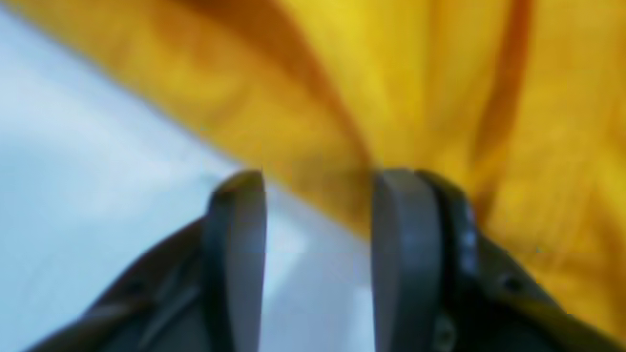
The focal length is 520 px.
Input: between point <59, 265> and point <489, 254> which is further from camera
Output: Point <59, 265>
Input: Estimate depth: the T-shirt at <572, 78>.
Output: 5.5 inches
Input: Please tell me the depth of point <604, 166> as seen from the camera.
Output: 5.5 inches
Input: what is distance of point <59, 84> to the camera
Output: 5.5 inches
